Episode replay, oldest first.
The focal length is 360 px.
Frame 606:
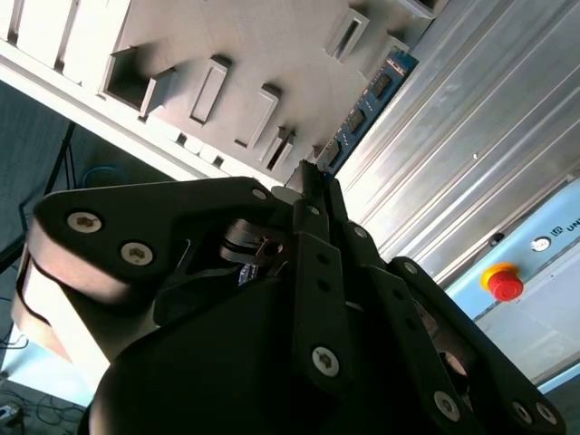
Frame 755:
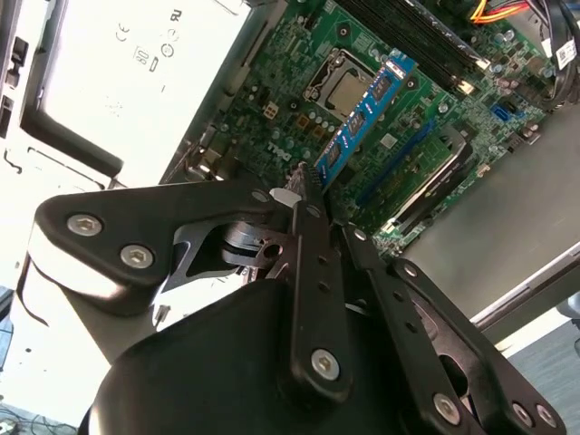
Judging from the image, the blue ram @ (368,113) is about 2 inches long.
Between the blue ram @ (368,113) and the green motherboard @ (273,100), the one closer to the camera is the blue ram.
